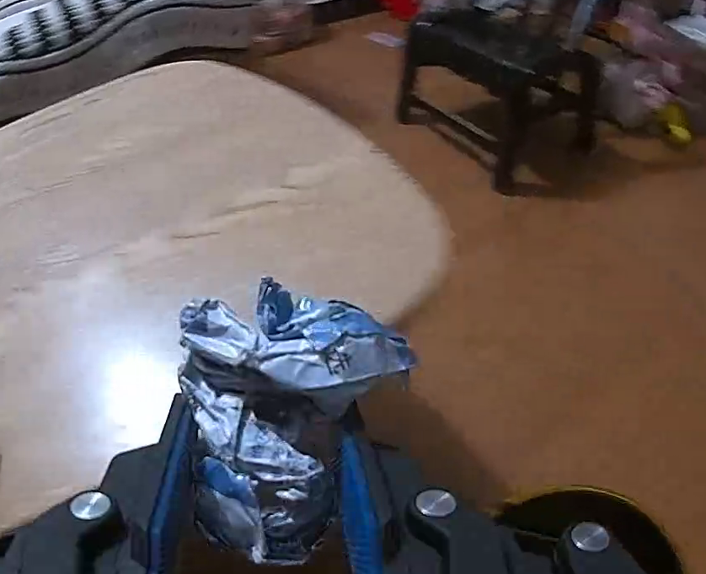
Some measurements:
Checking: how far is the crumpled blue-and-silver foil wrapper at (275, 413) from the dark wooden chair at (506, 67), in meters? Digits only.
1.054
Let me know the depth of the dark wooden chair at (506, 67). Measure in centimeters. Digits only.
97.8
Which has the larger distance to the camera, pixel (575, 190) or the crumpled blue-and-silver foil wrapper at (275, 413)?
pixel (575, 190)
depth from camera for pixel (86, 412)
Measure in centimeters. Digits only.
24.0
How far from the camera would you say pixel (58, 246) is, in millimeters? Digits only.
341
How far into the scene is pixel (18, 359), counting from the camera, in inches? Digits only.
10.4
